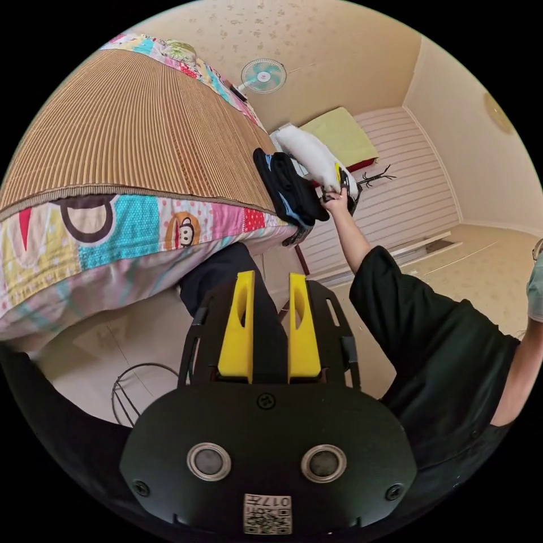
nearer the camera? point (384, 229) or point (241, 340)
Point (241, 340).
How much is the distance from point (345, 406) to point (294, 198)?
Approx. 733 mm.
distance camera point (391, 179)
Approx. 1947 mm.
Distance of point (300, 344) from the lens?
Approx. 73 mm.
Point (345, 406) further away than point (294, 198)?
No.
